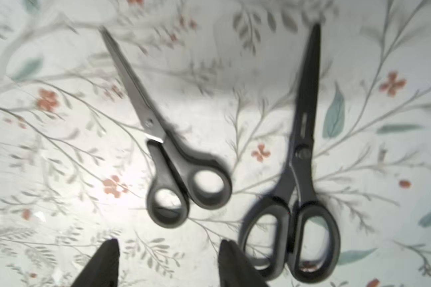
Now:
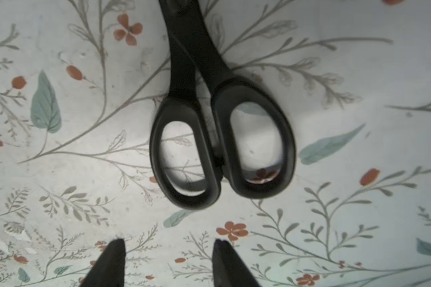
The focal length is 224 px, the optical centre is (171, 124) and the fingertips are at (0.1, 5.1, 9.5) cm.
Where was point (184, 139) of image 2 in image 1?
[264, 226]
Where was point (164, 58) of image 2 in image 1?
[274, 174]
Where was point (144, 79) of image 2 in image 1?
[256, 182]
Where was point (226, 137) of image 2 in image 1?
[300, 234]
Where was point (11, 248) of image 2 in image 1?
[65, 279]
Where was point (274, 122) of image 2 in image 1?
[328, 232]
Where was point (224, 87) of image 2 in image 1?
[311, 204]
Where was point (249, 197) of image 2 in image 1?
[296, 280]
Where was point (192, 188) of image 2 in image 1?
[255, 262]
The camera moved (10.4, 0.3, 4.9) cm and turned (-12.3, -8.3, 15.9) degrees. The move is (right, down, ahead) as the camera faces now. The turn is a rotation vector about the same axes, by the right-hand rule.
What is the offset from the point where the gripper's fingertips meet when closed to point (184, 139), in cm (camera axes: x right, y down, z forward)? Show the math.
Same point in image 1: (264, 226)
Lens distortion: small
With the camera's turn undone = (264, 226) rotated by (12.3, 8.3, -15.9) degrees = (316, 145)
Disparity in x = 316 - 184 = 132 px
Pixels from centre = 316 - 171 = 145 px
Depth = (focal length * move right - pixels from centre * move ahead) / disparity = (224 * 10.4 - 145 * 4.9) / 132 = (2329.6 - 710.5) / 132 = 1619.1 / 132 = 12.3 cm
Right of the camera = (x - centre x) * depth / focal length = (184 - 171) * 12.3 / 224 = 0.7 cm
Down from the camera = (y - centre y) * depth / focal length = (139 - 124) * 12.3 / 224 = 0.8 cm
From the fingertips = (right, down, depth) - fingertips = (0.7, 0.8, 12.3) - (0.1, 5.1, 9.5) = (0.6, -4.3, 2.8) cm
Would the fingertips close on that exact spot? no
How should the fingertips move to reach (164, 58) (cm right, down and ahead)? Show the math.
Same point in image 1: (274, 174)
Lens distortion: small
With the camera's turn undone = (274, 174) rotated by (12.3, 8.3, -15.9) degrees = (319, 91)
Disparity in x = 319 - 164 = 155 px
Pixels from centre = 319 - 171 = 148 px
Depth = (focal length * move right - pixels from centre * move ahead) / disparity = (224 * 10.4 - 148 * 4.9) / 155 = (2329.6 - 725.2) / 155 = 1604.4 / 155 = 10.4 cm
Right of the camera ≈ -0.3 cm
Down from the camera ≈ -2.8 cm
From the fingertips = (right, down, depth) - fingertips = (-0.3, -2.8, 10.4) - (0.1, 5.1, 9.5) = (-0.4, -7.9, 0.9) cm
Would the fingertips close on that exact spot? no
